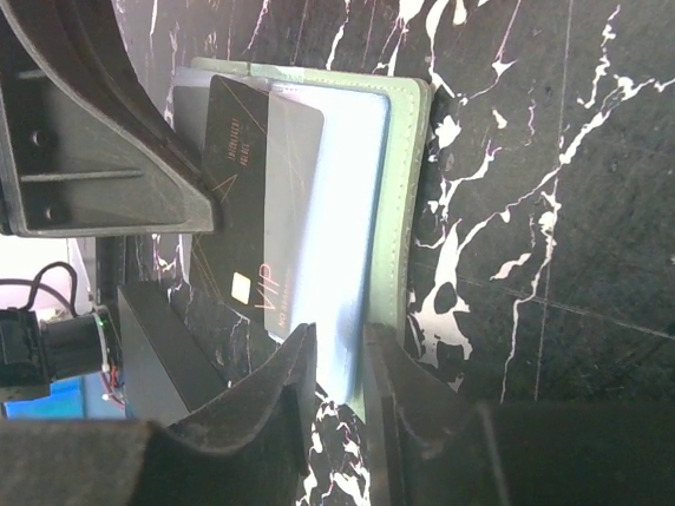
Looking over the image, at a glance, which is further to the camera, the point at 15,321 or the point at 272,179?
the point at 15,321

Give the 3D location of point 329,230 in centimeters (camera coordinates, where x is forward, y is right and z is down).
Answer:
(15.2, -0.2, -0.7)

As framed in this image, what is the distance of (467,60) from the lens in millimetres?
115

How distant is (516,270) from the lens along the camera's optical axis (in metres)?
0.112

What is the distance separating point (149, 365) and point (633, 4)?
0.303 meters

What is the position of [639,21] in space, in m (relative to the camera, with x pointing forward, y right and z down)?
(0.085, 0.050, -0.039)

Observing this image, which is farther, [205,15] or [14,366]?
[14,366]

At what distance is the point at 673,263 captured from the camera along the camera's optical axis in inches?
3.35

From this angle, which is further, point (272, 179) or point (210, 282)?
point (210, 282)

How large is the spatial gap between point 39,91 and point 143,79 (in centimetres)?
13.7

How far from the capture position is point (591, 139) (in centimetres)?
9.4

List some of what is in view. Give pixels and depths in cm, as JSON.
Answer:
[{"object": "dark card", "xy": [250, 215], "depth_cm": 18.9}, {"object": "table", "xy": [611, 155], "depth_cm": 9.1}, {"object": "card holder", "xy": [408, 190], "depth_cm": 13.0}]

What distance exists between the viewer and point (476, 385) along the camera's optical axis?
12.6 centimetres

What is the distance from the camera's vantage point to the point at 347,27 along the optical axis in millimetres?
150

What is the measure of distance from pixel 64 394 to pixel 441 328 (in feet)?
2.953

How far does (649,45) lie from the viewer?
0.275ft

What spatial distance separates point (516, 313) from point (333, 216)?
0.197 ft

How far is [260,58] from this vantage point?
0.197 metres
